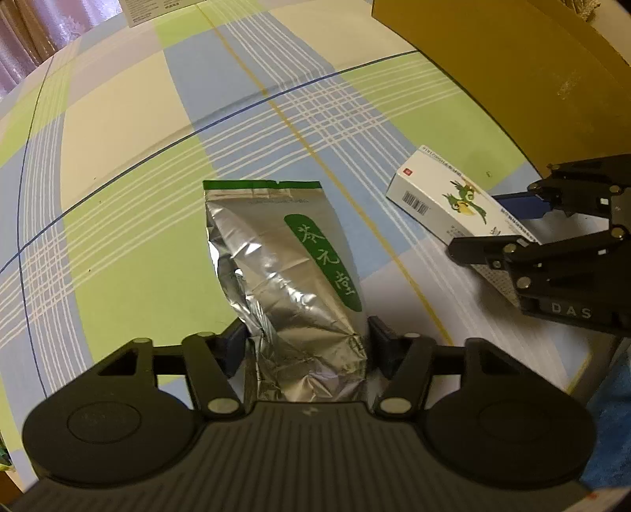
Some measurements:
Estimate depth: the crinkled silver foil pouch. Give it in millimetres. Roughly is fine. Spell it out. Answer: One hundred twenty-eight millimetres.
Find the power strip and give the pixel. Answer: No power strip in this image.
